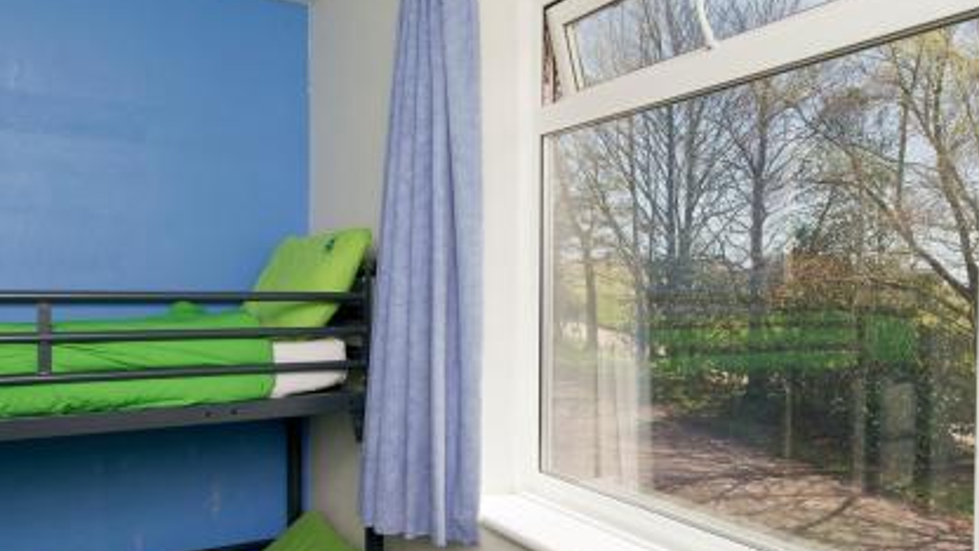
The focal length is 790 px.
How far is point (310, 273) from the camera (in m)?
2.184
